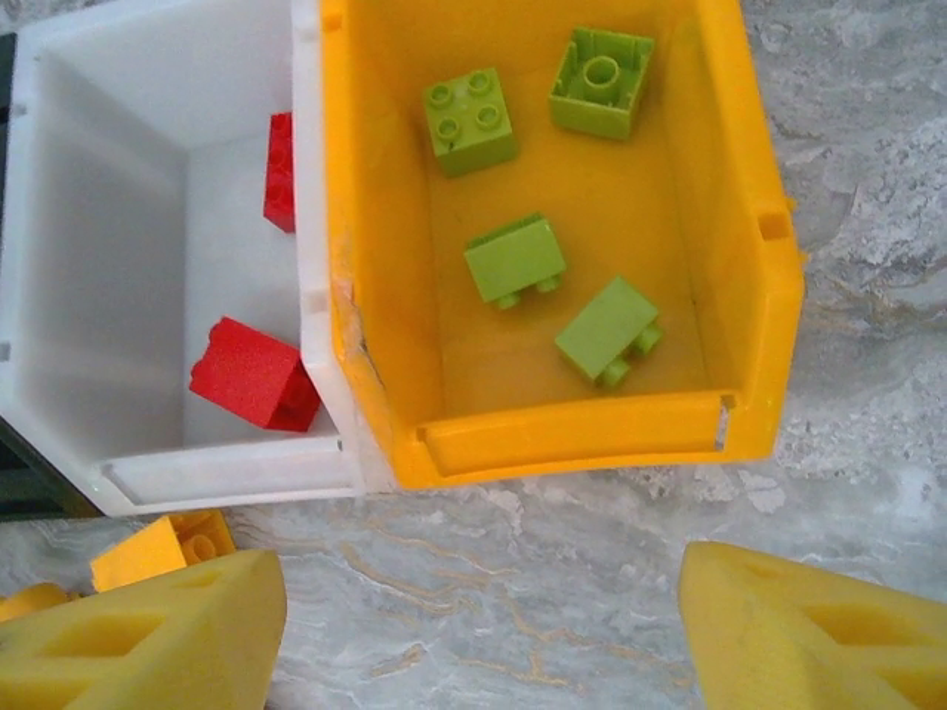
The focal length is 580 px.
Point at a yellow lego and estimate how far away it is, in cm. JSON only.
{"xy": [172, 543], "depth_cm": 21.5}
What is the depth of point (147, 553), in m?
0.22
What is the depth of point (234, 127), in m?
0.26
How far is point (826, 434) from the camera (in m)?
0.20
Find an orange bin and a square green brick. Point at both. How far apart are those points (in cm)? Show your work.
Orange bin: at (468, 392), depth ~ 22.6 cm
Square green brick: at (468, 117), depth ~ 22.6 cm
Difference in the image plane ~ 10.8 cm
Depth difference = 22.6 - 22.6 = 0.0 cm
Total distance = sqrt(difference in the image plane**2 + depth difference**2) = sqrt(10.8**2 + 0.0**2) = 10.8 cm
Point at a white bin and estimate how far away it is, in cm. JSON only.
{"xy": [139, 240], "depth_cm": 24.3}
